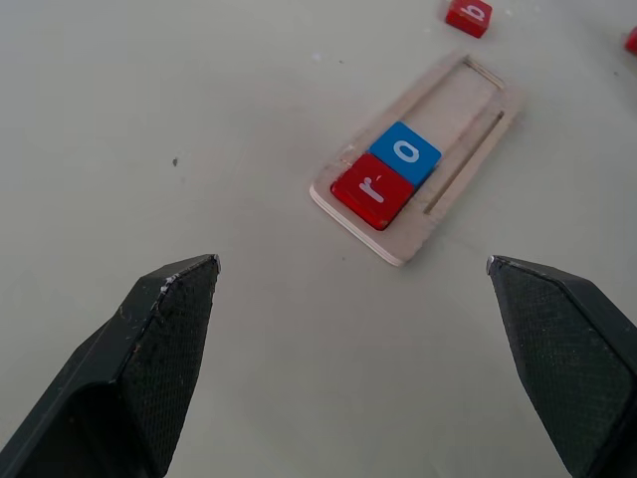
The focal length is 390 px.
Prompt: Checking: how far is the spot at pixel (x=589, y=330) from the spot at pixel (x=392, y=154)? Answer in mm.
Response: 145

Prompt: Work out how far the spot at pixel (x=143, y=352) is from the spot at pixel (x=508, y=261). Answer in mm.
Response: 81

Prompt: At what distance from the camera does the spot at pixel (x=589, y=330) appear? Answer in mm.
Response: 65

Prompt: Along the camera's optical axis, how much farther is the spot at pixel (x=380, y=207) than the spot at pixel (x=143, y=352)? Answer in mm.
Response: 119

